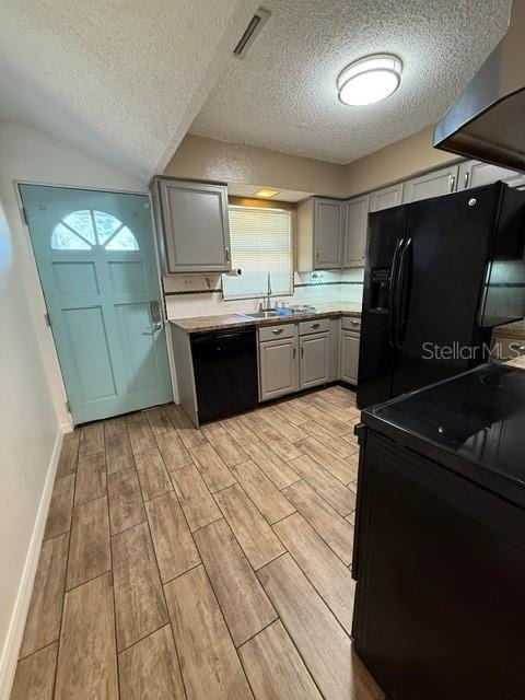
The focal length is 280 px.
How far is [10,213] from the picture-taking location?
2.13 metres

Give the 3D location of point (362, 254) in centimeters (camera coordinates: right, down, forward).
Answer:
(117, -112, 326)

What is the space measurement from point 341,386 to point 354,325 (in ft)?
2.66

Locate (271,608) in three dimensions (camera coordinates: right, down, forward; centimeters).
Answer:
(4, 108, 117)

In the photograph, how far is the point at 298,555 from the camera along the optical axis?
4.55 ft

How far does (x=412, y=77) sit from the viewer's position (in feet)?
5.85

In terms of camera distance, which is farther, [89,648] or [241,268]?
[241,268]

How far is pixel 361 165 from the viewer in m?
3.07

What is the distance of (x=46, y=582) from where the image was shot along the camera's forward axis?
1.31 metres

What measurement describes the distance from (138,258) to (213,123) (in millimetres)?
1308

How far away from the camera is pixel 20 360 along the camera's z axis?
1.80m

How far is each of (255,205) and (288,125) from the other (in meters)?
0.95

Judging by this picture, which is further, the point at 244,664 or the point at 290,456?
the point at 290,456

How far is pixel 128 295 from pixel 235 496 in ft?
6.63

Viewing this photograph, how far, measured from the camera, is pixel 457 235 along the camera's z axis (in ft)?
6.00

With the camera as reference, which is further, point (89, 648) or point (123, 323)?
point (123, 323)

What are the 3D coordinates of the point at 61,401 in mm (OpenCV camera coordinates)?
(-1831, 474, 2541)

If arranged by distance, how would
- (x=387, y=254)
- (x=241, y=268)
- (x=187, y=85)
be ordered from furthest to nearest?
(x=241, y=268) > (x=387, y=254) > (x=187, y=85)

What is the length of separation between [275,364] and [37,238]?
2.30 meters

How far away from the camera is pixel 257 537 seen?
4.87 ft

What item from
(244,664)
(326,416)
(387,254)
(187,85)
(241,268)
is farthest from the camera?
(241,268)

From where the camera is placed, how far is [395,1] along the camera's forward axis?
4.19ft

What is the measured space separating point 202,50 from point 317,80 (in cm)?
107
